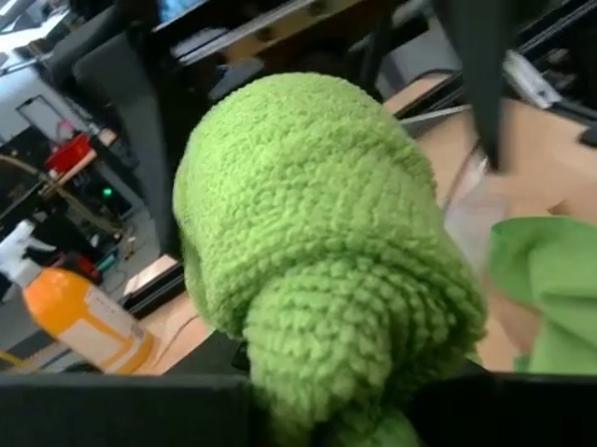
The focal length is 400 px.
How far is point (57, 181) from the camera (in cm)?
442.8
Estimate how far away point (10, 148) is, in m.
4.55
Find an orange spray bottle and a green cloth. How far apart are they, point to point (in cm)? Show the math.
Orange spray bottle: at (77, 314), depth ≈ 55.3 cm
Green cloth: at (328, 273), depth ≈ 6.5 cm
Offset across the image ≈ 29.3 cm
Depth offset = 55.3 - 6.5 = 48.8 cm
Straight-line distance = √(offset across the image² + depth offset²) = √(29.3² + 48.8²) = 56.9 cm
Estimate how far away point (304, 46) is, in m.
0.15
